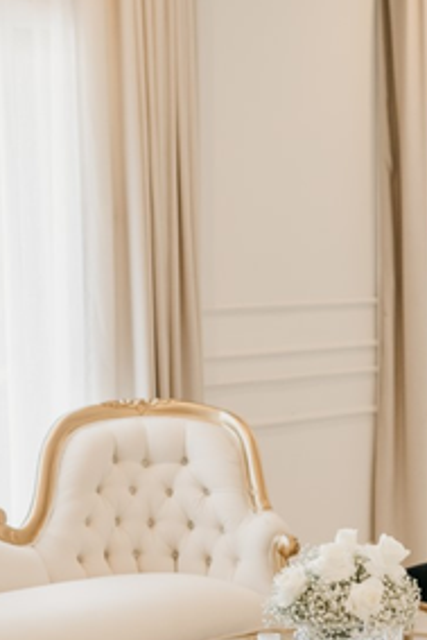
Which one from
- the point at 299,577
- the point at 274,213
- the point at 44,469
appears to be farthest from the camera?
the point at 274,213

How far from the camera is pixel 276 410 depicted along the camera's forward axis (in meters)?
6.96

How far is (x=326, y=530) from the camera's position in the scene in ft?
23.4

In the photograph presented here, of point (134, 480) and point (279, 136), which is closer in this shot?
point (134, 480)

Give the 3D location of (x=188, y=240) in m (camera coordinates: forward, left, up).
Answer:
(6.38, 0.10, 0.30)

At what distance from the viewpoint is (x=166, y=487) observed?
565 centimetres

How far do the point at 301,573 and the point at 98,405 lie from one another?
1.72 m

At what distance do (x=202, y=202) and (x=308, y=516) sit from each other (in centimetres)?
144

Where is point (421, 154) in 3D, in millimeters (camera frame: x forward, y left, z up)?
(7335, -915, 723)

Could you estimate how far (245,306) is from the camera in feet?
22.4

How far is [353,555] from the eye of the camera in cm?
412

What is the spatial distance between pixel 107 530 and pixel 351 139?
99.3 inches

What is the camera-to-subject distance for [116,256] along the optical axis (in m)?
6.23

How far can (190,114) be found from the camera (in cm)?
642

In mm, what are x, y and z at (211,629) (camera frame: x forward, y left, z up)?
(5000, 7, -944)

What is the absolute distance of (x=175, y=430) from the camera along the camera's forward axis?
5.71 metres

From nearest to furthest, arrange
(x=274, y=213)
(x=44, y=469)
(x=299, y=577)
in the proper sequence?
(x=299, y=577) → (x=44, y=469) → (x=274, y=213)

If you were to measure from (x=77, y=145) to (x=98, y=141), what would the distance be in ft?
0.25

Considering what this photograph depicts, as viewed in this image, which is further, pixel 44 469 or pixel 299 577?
pixel 44 469

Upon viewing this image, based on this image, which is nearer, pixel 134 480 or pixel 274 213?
pixel 134 480

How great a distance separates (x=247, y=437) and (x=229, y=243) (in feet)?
4.55

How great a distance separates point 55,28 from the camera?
19.9 ft

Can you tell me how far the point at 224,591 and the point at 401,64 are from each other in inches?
119
